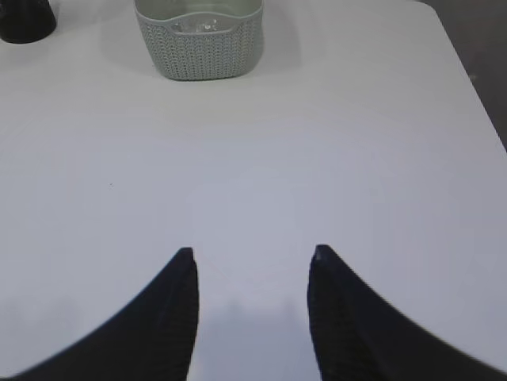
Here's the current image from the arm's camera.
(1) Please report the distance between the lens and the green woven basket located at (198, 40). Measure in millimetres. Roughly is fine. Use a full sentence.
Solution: The green woven basket located at (198, 40) lies at roughly 444 mm from the camera.
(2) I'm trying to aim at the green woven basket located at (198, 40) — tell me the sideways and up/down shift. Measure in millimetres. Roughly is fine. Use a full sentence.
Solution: To center the green woven basket located at (198, 40) on the tool axis, the gripper moves 53 mm to the left and 29 mm up.
